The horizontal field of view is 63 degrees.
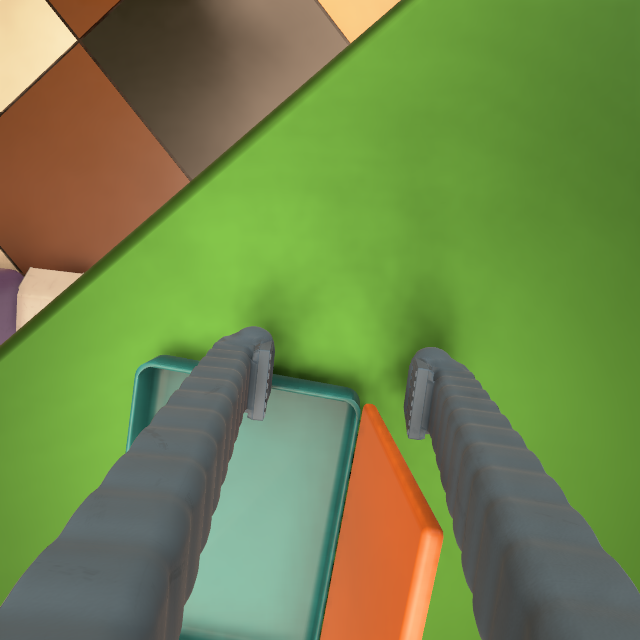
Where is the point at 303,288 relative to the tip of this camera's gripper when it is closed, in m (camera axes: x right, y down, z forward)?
(-0.022, -0.055, 0.035)

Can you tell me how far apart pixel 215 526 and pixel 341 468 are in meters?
0.10

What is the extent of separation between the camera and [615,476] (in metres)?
0.34

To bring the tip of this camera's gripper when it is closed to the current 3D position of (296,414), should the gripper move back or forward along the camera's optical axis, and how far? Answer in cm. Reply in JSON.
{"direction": "forward", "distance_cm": 4.3}

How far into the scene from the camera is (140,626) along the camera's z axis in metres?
0.08

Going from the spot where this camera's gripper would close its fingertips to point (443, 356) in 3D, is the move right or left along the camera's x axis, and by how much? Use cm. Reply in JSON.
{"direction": "right", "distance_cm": 5.7}

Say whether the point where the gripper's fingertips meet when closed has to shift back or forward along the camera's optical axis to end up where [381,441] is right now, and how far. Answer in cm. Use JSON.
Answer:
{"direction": "back", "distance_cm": 4.8}

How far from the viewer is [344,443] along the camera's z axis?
34.3 centimetres

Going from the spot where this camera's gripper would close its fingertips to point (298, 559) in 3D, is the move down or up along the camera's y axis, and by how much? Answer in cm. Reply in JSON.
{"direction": "down", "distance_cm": 12.9}

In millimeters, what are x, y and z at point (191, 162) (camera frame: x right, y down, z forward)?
(-255, -312, 1033)

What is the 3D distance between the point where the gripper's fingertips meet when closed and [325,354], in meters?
0.04

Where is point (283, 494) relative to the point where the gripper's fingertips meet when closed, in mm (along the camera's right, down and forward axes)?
(-36, 83, 50)

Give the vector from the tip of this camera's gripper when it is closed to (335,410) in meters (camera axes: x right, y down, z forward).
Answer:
(-0.001, 0.025, 0.041)

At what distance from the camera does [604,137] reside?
12.33 inches

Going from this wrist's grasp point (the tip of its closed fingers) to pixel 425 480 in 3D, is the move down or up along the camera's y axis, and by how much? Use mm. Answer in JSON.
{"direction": "down", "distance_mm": 72}

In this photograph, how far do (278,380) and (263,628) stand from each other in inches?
7.21

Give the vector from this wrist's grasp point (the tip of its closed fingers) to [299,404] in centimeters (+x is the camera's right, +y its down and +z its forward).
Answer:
(-2.5, 2.1, 4.2)

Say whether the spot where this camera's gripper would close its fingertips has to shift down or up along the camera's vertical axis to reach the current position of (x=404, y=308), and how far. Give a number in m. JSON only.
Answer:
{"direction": "up", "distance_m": 0.042}

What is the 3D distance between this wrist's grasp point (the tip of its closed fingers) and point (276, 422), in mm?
68

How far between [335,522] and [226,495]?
3.10 inches
